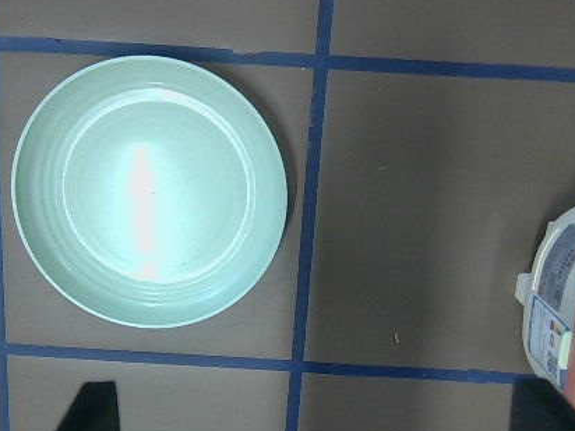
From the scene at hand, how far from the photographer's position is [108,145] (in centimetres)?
47.8

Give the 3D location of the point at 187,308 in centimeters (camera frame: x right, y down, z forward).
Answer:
(-7.7, 7.2, 49.4)

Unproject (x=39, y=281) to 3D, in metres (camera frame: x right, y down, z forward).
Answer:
(-0.194, 0.051, 0.497)

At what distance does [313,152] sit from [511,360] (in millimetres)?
227

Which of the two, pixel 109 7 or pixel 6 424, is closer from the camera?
pixel 109 7

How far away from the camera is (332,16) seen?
47.2 centimetres

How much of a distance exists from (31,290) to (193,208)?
0.145 meters

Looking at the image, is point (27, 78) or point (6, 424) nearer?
point (27, 78)

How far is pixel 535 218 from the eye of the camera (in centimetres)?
49.4

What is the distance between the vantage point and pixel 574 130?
0.486 meters

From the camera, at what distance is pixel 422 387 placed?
0.514m

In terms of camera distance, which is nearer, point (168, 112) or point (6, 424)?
point (168, 112)

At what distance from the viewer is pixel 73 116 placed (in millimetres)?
472

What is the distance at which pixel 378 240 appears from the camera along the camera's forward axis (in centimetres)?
49.6

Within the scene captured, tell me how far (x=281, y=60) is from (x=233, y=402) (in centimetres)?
26.9

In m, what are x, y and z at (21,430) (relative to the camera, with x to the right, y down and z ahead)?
(-0.218, 0.176, 0.515)

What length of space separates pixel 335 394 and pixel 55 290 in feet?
0.777

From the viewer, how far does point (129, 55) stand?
471 millimetres

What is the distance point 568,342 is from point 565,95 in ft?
0.625

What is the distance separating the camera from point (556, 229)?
1.547ft

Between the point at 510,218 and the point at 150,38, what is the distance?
11.77 inches
